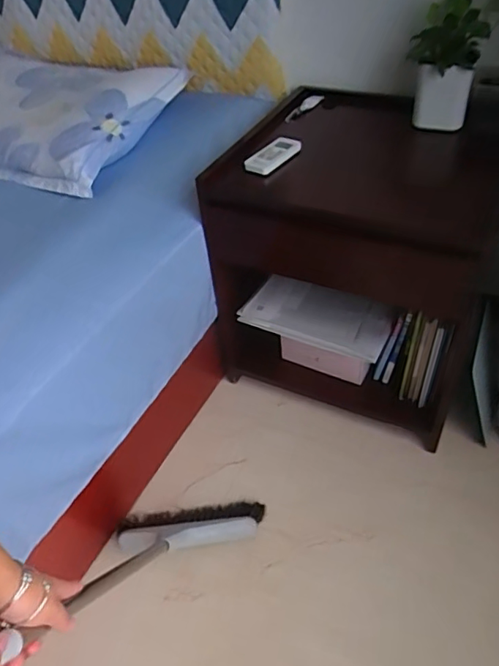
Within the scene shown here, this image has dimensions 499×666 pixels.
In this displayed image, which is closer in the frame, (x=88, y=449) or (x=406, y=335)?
(x=88, y=449)

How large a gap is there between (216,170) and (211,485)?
2.232ft

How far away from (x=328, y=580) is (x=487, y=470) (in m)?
0.441

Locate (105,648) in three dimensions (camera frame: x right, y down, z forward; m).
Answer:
(-0.260, 0.571, 0.953)

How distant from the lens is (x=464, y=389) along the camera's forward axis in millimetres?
1219

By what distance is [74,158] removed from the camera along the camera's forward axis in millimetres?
1130

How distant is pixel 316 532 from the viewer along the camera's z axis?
3.616 ft

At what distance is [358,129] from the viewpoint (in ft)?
4.028

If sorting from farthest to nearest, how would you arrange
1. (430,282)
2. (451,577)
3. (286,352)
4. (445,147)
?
(286,352) > (445,147) > (451,577) > (430,282)

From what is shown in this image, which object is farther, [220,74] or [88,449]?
[220,74]

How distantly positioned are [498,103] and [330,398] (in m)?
0.741

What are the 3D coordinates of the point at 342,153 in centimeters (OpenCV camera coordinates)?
(22.8, -44.2, 128.7)

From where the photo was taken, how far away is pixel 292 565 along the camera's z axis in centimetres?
105.9

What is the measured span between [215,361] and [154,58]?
814 millimetres

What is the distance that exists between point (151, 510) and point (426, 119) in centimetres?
103.7

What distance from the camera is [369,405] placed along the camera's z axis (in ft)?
4.166

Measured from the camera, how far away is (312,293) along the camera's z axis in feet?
4.042

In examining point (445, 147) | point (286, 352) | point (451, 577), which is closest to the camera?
point (451, 577)

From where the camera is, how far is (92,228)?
120.8 centimetres

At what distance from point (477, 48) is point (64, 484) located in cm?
111.9

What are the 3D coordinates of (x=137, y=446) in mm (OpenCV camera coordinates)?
(-244, 247, 1152)

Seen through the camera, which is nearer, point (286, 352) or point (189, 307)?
point (189, 307)

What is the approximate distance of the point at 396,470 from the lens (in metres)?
1.178
